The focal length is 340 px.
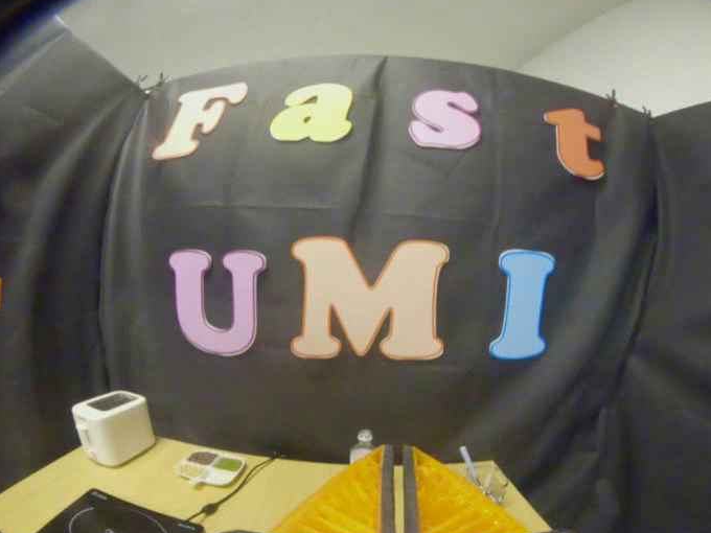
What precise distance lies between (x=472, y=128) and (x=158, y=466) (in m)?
1.308

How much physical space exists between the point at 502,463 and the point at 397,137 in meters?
1.057

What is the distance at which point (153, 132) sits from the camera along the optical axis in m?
0.844

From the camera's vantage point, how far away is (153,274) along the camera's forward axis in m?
0.827

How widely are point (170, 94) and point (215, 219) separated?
0.583 metres

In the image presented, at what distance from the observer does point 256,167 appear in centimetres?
83.2

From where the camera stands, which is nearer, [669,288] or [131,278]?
[669,288]

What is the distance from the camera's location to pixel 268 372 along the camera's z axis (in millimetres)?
802

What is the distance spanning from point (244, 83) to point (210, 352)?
89.6cm

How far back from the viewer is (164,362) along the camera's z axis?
2.658ft

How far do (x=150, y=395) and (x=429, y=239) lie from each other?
3.076 ft

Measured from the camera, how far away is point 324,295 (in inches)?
31.65

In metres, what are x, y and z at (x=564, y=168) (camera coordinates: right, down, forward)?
(0.558, -0.330, 0.775)

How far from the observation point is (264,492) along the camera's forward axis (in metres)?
0.580

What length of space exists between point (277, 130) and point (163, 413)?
96.1cm

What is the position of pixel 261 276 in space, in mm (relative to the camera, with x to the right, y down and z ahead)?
(-232, 23, 815)

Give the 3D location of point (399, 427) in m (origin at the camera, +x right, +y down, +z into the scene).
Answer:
(0.105, 0.465, 0.767)

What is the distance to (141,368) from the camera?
81.0 centimetres

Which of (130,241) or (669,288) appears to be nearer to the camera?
(669,288)

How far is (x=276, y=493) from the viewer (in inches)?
22.88
